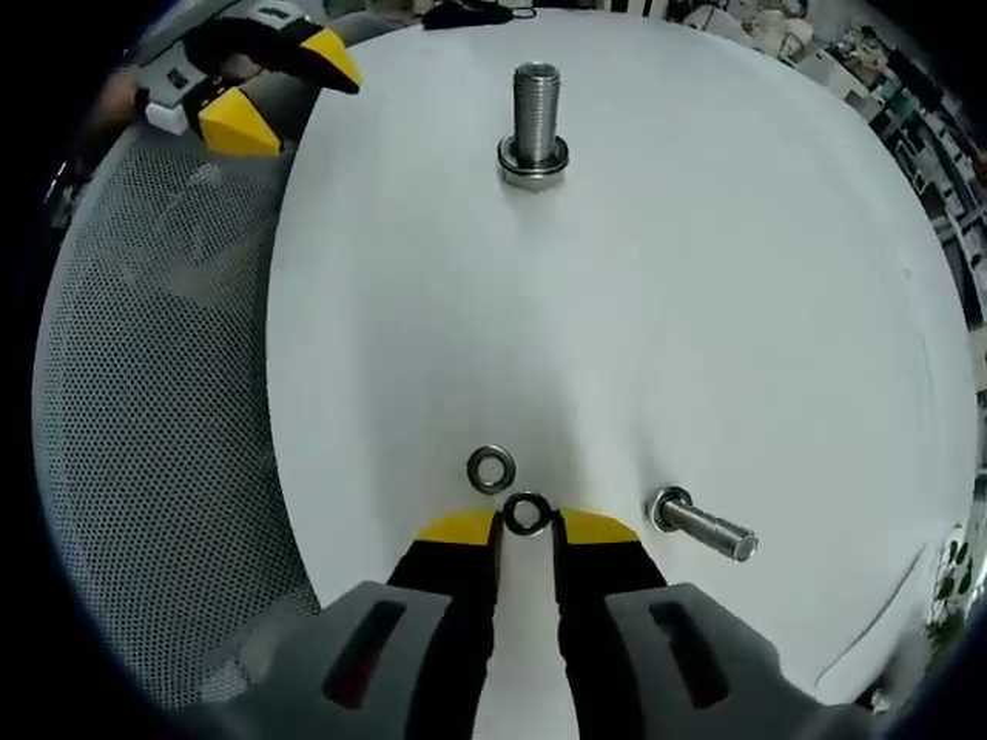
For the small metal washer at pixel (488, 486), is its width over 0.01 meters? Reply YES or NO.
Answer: YES
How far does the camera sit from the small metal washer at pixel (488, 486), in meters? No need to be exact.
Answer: 0.12 meters
